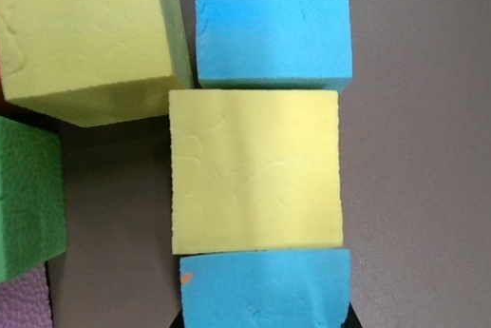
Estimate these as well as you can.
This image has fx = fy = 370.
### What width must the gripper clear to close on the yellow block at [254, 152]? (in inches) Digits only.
2.4

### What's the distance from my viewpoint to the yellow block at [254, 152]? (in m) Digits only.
0.135

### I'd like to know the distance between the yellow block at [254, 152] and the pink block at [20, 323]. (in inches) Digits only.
5.1

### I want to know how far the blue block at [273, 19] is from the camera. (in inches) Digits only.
5.5

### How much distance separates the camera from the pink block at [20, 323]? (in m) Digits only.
0.157

